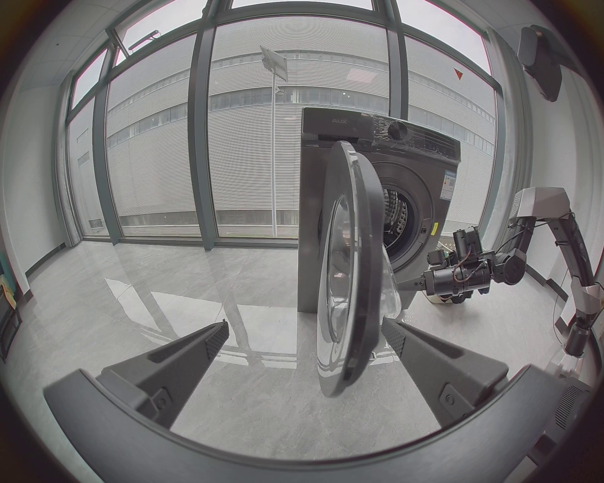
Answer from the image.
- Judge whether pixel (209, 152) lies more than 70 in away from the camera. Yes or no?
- No
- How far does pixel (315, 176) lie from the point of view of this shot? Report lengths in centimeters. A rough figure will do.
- 48 cm
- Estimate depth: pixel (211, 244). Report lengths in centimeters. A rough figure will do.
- 131 cm
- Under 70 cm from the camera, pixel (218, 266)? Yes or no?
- No
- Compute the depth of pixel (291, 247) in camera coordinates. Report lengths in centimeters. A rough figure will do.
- 137 cm
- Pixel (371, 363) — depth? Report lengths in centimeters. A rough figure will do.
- 52 cm
